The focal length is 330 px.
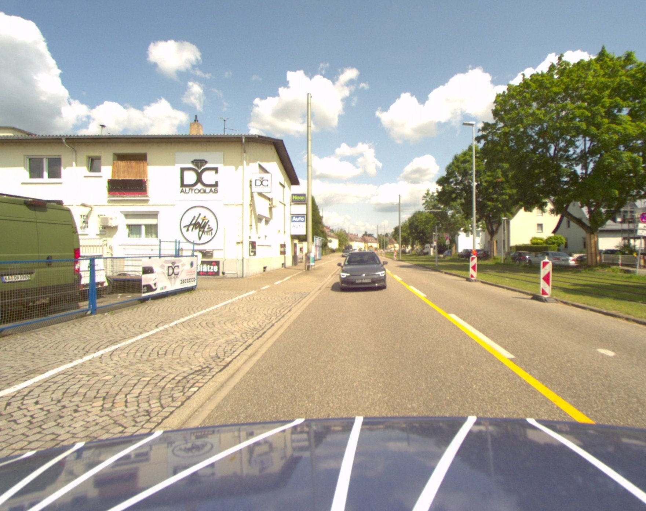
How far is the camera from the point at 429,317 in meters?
7.63

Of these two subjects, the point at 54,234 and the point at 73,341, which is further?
the point at 54,234

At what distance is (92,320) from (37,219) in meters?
2.41

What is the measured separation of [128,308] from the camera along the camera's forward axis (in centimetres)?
985

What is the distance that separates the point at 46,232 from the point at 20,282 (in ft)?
3.89

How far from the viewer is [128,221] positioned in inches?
739

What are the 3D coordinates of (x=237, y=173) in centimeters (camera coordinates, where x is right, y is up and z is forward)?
(-426, 424, 1783)

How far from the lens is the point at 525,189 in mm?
22984

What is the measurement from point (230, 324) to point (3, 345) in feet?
11.8

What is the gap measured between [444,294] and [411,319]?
4.33 meters

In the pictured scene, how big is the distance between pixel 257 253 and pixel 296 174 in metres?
10.4

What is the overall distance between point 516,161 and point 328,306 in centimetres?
1876

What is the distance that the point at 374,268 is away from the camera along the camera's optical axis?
41.5 ft

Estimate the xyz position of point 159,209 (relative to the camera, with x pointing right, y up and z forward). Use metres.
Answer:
(-8.28, 2.42, 18.37)

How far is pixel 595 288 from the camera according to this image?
12614mm

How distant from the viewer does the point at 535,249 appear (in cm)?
4172

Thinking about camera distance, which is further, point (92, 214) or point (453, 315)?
point (92, 214)

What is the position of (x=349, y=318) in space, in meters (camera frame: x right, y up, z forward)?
(0.70, -1.50, 8.06)

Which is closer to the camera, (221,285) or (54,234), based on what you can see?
(54,234)

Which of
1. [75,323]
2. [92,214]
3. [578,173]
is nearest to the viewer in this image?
[75,323]

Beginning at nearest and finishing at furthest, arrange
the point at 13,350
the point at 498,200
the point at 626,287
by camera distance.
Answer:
1. the point at 13,350
2. the point at 626,287
3. the point at 498,200

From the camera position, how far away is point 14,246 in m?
7.35

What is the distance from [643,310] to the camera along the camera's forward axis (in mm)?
7986
